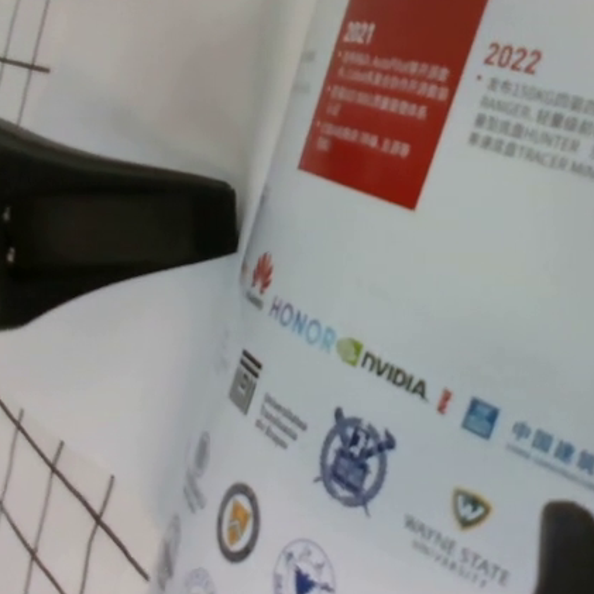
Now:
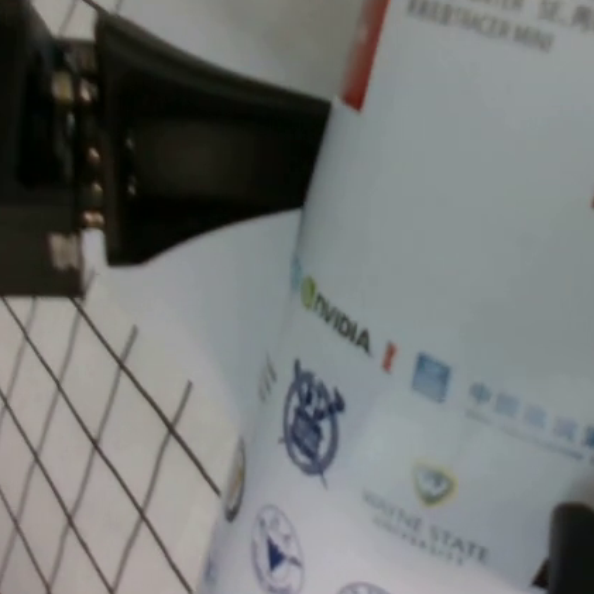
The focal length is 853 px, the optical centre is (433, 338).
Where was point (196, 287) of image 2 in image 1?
[115, 373]
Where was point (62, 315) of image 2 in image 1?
[2, 433]
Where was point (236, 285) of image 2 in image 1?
[149, 362]
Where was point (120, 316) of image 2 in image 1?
[51, 420]
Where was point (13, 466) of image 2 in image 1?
out of view
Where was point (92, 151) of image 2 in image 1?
out of view
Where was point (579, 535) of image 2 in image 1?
on the gripper
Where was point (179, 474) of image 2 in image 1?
[108, 565]
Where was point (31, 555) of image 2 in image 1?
out of view
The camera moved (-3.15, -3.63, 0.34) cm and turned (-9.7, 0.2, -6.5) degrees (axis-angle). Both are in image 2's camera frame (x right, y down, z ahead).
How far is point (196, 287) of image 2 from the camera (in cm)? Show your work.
In image 1: (115, 373)
Lens distortion: small
Corrected for the turn = (115, 373) rotated by (9.7, -0.2, 6.5) degrees = (114, 191)
Parallax in y = 191 − 287 = -96 px
Pixels from centre = 191 − 338 = -147 px
Depth = (focal length × move down − pixels from centre × move ahead) ÷ parallax = (853 × (-3.63) − (-147) × 0.34) ÷ (-96) = (-3096.39 − (-49.98)) ÷ (-96) = -3046.41 ÷ (-96) = 31.7 cm
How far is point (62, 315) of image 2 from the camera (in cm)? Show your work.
In image 1: (2, 433)
Lens distortion: small
Corrected for the turn = (2, 433) rotated by (9.7, -0.2, 6.5) degrees = (-2, 239)
Parallax in y = 239 − 315 = -76 px
Pixels from centre = 239 − 338 = -99 px
Depth = (focal length × move down − pixels from centre × move ahead) ÷ parallax = (853 × (-3.63) − (-99) × 0.34) ÷ (-76) = (-3096.39 − (-33.66)) ÷ (-76) = -3062.73 ÷ (-76) = 40.3 cm
